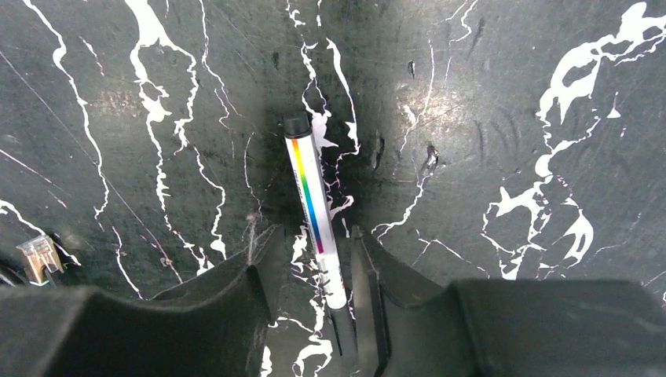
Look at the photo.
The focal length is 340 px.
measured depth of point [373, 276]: 87 mm.
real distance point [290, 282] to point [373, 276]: 99 mm.
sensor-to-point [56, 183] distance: 152 mm.
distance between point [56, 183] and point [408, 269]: 159 mm.
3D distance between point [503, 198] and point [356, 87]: 79 mm.
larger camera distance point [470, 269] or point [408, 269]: Point [470, 269].
